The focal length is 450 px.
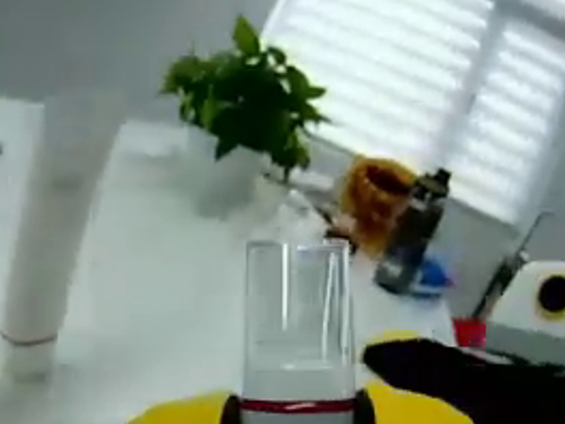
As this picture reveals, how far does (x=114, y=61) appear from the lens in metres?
2.64

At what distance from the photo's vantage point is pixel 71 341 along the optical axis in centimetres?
32.8

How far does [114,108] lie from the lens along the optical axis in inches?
9.90

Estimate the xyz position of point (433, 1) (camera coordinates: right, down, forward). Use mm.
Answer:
(817, -1128, 2164)

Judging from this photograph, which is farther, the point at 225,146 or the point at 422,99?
the point at 422,99

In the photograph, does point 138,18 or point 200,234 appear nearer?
point 200,234

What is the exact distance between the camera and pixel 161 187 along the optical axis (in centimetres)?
88.3

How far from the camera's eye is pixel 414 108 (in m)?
2.26

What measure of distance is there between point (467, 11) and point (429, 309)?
1.94m

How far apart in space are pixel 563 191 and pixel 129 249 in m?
2.28

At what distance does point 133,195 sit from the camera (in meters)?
0.75

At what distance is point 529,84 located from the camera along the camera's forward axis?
82.23 inches

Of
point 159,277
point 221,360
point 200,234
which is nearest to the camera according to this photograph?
point 221,360

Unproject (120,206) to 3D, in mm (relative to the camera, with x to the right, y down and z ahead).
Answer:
(-251, -6, 677)

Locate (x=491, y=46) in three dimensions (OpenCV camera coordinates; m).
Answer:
(1.114, -0.871, 2.121)

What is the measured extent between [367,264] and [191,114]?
497mm

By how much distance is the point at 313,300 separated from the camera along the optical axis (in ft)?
0.36

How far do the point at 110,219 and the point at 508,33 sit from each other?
2.29 meters

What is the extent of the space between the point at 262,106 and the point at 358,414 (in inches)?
33.38

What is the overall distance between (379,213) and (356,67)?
143.8 centimetres

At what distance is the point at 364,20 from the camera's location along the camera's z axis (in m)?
2.27

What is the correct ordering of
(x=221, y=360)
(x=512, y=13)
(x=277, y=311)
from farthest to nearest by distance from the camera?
(x=512, y=13)
(x=221, y=360)
(x=277, y=311)

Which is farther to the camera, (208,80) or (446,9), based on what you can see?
(446,9)
